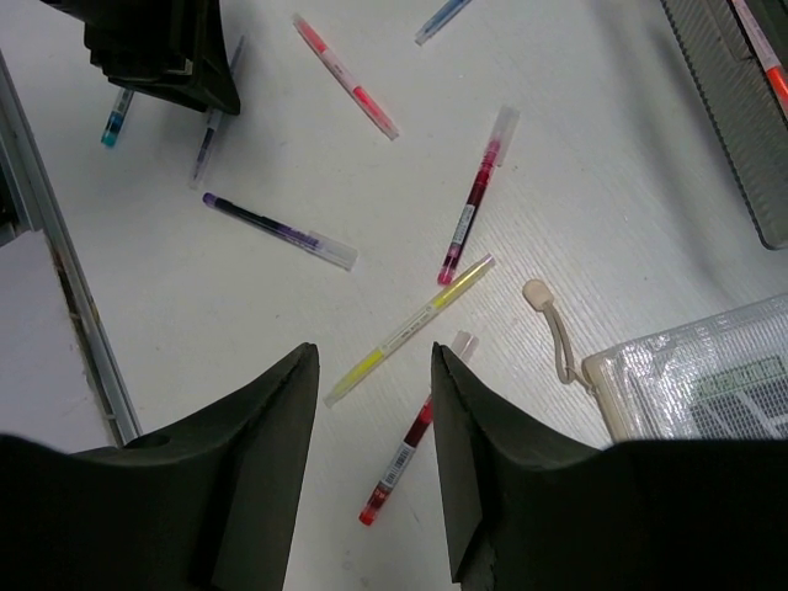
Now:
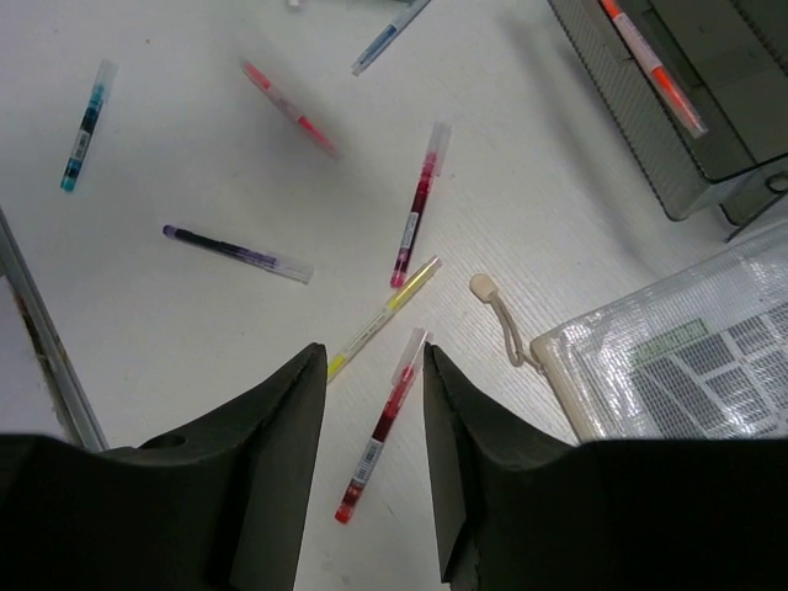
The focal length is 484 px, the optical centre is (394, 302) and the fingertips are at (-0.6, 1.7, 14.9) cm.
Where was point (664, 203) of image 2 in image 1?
[761, 228]
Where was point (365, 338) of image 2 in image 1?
[406, 336]
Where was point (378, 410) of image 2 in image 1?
[413, 413]
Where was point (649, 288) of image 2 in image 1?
[723, 316]
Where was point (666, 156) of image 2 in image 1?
[773, 174]
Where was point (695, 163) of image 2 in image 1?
out of view
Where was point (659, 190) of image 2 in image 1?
[757, 212]
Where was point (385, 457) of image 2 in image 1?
[416, 463]
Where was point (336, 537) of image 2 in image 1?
[359, 538]
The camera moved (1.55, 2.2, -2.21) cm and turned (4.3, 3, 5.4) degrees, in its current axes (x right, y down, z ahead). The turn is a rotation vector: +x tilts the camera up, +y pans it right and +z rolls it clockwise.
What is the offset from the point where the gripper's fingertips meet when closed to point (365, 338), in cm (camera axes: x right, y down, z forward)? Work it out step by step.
In image 1: (406, 336)
Lens distortion: small
Without the rotation = (406, 336) rotated by (-4.3, -3, -5.4) degrees = (386, 373)
Parallax in y = 373 - 338 = 35 px
Pixels from centre = 373 - 302 = 71 px
Depth = (focal length · move down - pixels from centre · move ahead) / parallax = (484 · 2.2 - 71 · (-2.21)) / 35 = (1064.8 - (-156.91)) / 35 = 1221.71 / 35 = 34.9 cm
Right of the camera = (x - centre x) · depth / focal length = (365 - 394) · 34.9 / 484 = -2.1 cm
Down from the camera = (y - centre y) · depth / focal length = (338 - 302) · 34.9 / 484 = 2.6 cm
Offset = (right, down, depth) - fingertips = (-2.1, 2.6, 34.9) - (-0.6, 1.7, 14.9) = (-1.5, 0.9, 20.0) cm
Between the fingers? no
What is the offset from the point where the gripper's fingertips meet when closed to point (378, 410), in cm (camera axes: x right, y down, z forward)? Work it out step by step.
In image 1: (413, 413)
Lens distortion: small
Without the rotation = (413, 413) rotated by (-4.3, -3, -5.4) degrees = (400, 451)
Parallax in y = 451 - 410 = 41 px
Pixels from centre = 451 - 302 = 149 px
Depth = (focal length · move down - pixels from centre · move ahead) / parallax = (484 · 2.2 - 149 · (-2.21)) / 41 = (1064.8 - (-329.29)) / 41 = 1394.09 / 41 = 34.0 cm
Right of the camera = (x - centre x) · depth / focal length = (378 - 394) · 34.0 / 484 = -1.1 cm
Down from the camera = (y - centre y) · depth / focal length = (410 - 302) · 34.0 / 484 = 7.6 cm
Offset = (right, down, depth) - fingertips = (-1.1, 7.6, 34.0) - (-0.6, 1.7, 14.9) = (-0.5, 5.9, 19.1) cm
Between the fingers? no
